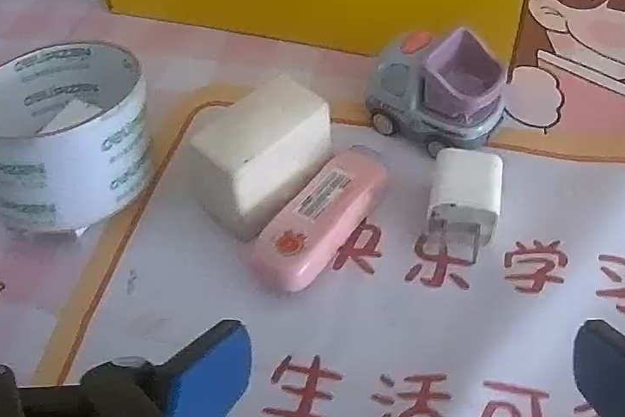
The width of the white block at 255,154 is 0.044 meters.
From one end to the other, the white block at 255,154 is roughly 0.061 meters.
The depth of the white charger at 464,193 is 0.240 meters.
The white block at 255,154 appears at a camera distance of 0.227 meters.
